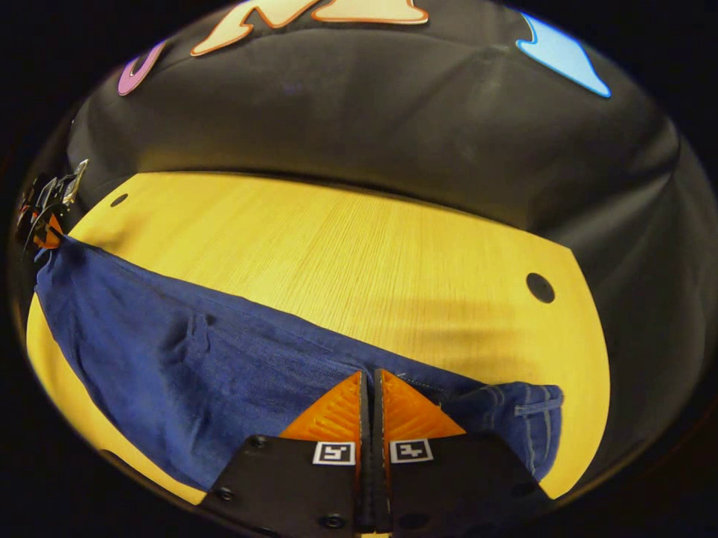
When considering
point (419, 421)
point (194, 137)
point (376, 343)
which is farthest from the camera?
point (194, 137)

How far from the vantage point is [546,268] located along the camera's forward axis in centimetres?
30.4

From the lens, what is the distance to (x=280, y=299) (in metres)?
0.21

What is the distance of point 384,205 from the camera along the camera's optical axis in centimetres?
34.6

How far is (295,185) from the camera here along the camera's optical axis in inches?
13.98

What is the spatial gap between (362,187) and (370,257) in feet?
0.56

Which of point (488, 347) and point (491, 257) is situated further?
point (491, 257)

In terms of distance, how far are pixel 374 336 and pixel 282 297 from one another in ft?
0.30

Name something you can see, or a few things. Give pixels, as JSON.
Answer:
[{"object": "jeans", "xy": [190, 373]}, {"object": "black cloth wall", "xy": [377, 119]}]

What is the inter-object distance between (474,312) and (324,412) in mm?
198

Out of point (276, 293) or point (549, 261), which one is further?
point (549, 261)

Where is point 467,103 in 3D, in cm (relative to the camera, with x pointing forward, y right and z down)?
(19.7, 12.6, -22.7)

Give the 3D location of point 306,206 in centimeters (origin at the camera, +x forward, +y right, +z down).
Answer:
(31.7, -7.3, -9.8)

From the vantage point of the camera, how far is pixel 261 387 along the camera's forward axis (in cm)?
15.3

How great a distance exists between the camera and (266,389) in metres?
0.15

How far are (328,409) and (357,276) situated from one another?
0.16 m

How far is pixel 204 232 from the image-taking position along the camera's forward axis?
10.08 inches

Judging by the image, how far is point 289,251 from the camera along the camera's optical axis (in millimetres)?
253
